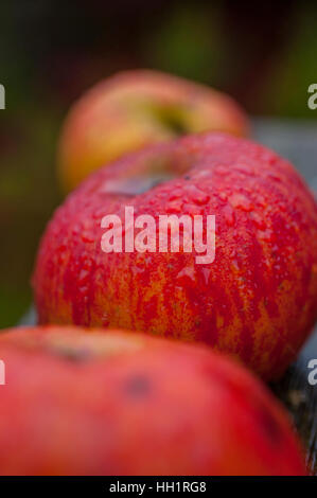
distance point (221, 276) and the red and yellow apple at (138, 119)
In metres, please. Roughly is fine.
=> 0.19 m.
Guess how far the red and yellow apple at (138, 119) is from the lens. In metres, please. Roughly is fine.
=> 0.46 m.
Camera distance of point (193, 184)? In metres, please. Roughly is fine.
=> 0.30 m.
